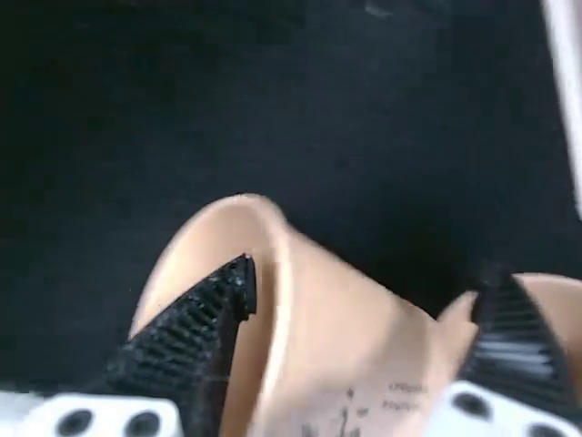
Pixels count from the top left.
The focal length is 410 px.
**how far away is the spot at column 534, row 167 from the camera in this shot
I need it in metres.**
About 0.173 metres.

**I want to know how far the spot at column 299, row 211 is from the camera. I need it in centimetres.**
I'd say 16.2 centimetres.

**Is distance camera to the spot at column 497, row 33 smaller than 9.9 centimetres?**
no

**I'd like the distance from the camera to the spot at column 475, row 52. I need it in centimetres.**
Depth: 15.6 centimetres.

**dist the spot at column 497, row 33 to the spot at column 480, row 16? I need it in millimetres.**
10 millimetres

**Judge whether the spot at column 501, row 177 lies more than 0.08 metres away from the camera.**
yes

